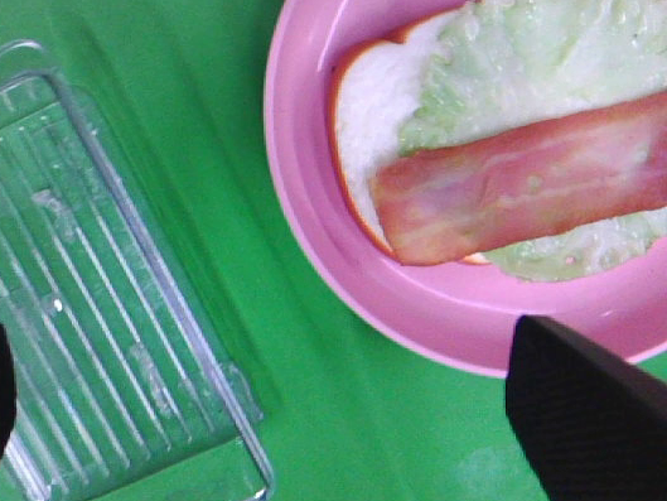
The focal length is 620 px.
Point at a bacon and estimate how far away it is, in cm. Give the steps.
Pixel: (547, 177)
Edges: (515, 128), (541, 235)
Size in pixels = √((541 − 515)² + (235 − 128)²) = 110 px
Real size ≈ 4.2 cm
Distance from the camera = focal length × real size / size in pixels = 620 × 4.2 / 110 = 23.7 cm
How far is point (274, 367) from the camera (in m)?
0.286
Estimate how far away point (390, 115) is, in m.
0.242
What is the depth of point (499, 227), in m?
0.240
